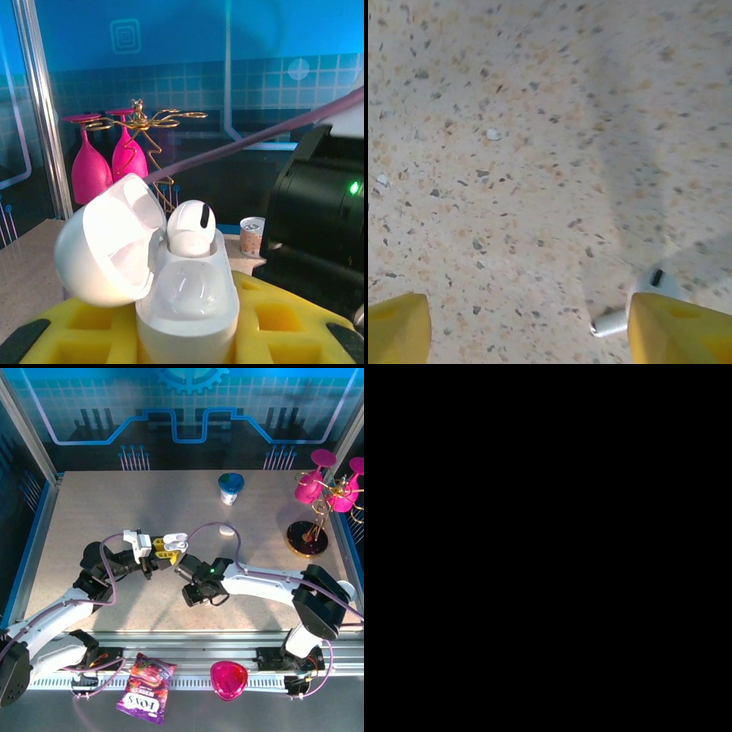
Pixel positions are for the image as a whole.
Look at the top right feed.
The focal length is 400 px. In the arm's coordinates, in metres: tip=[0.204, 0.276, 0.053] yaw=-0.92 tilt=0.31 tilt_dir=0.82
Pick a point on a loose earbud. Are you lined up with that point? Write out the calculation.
Loose earbud: pixel (663, 286)
Spot straight below the gripper: (535, 247)
Error right in the picture ≈ 0.044 m
Error up in the picture ≈ -0.013 m
Picture right, in the arm's axes = (cos(yaw), sin(yaw)) = (cos(-0.92), sin(-0.92)) = (0.606, -0.796)
Picture up, in the arm's axes = (-sin(yaw), cos(yaw)) = (0.796, 0.606)
Move = error right × picture right + error up × picture up = 0.044 × (0.606, -0.796) + (-0.013) × (0.796, 0.606) = (0.016, -0.043) m
Goal = tip + move = (0.204, 0.276) + (0.016, -0.043) = (0.220, 0.233) m
Length of the move = √(0.016² + (-0.043)²) = 0.046 m
Lined up (within 0.02 m)? 0.046 ≥ 0.02, so no
